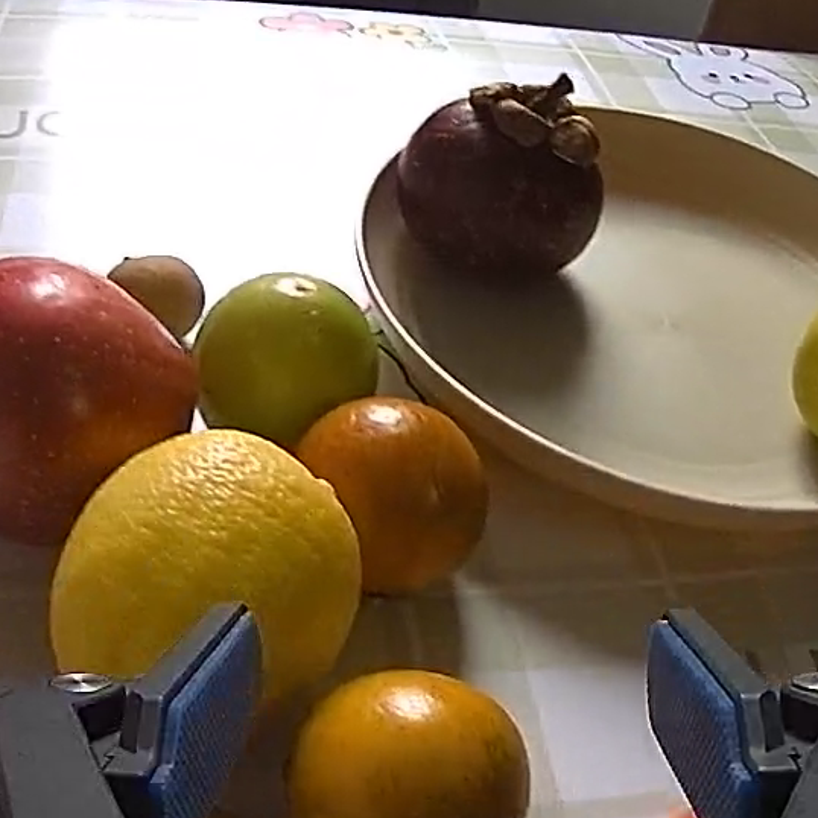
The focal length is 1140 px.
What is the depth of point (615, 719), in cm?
24.0
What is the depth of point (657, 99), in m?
0.490
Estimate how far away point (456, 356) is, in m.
0.317
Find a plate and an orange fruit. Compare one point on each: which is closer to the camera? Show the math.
Plate: at (630, 374), depth ≈ 32.7 cm
Orange fruit: at (402, 464), depth ≈ 23.6 cm
Depths: 23.6 < 32.7
Closer: orange fruit
